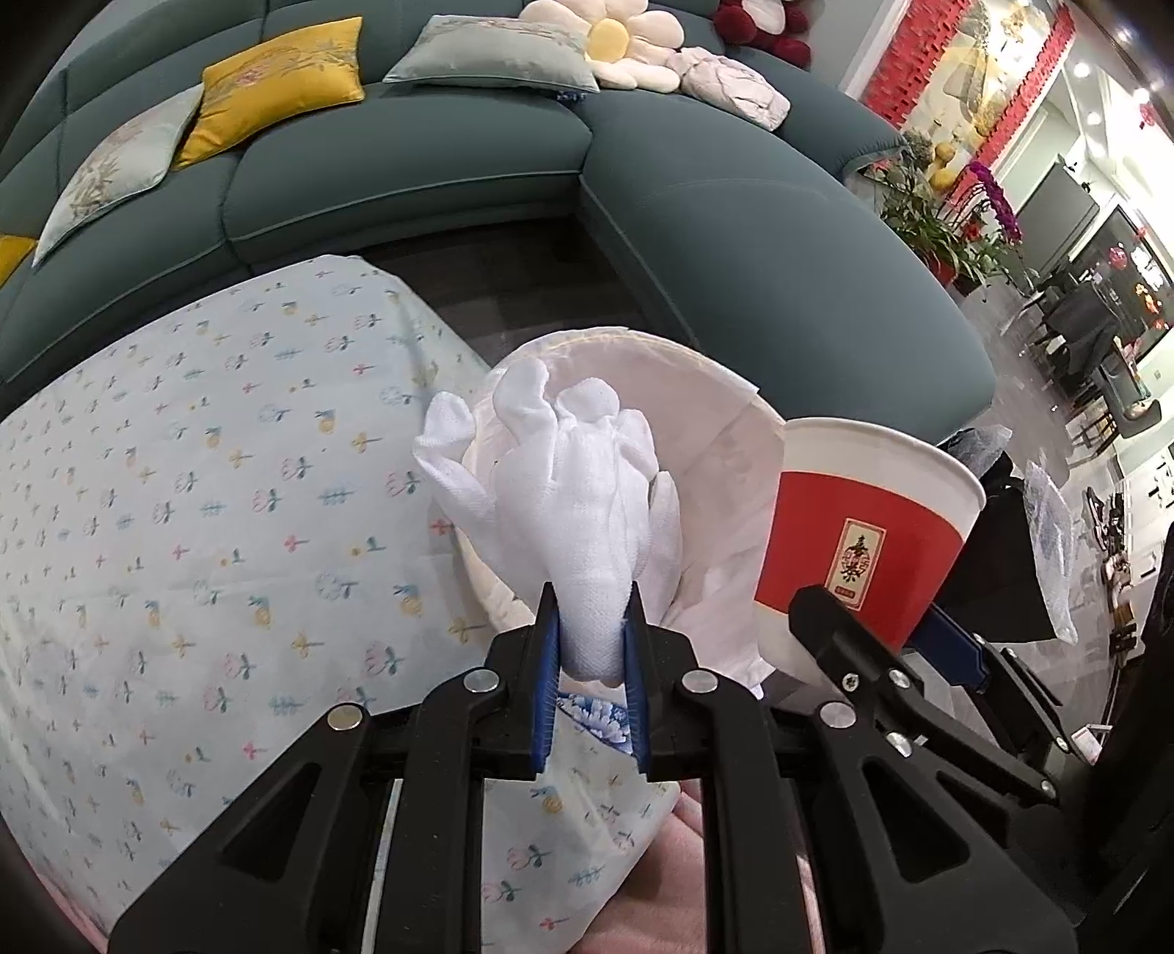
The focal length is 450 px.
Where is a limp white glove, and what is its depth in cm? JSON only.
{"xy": [577, 508], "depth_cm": 11.6}
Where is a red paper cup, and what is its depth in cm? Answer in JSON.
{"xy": [874, 511], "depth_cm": 12.4}
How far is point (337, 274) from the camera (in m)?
0.334
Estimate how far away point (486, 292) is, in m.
0.945
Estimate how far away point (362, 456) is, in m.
0.266
